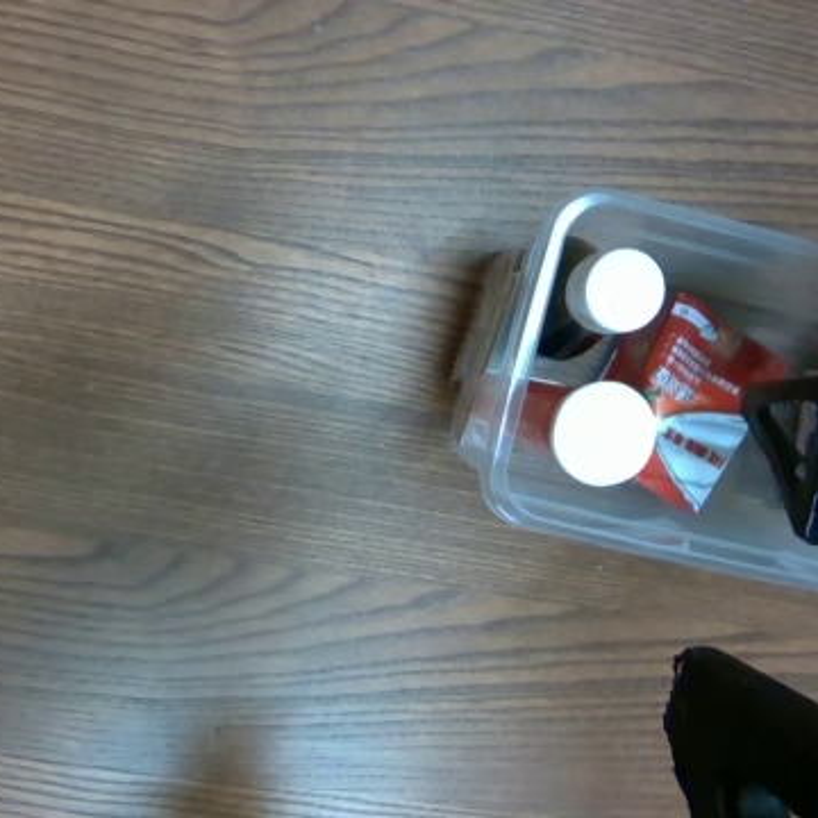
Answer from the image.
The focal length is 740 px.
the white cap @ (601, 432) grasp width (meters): 0.035
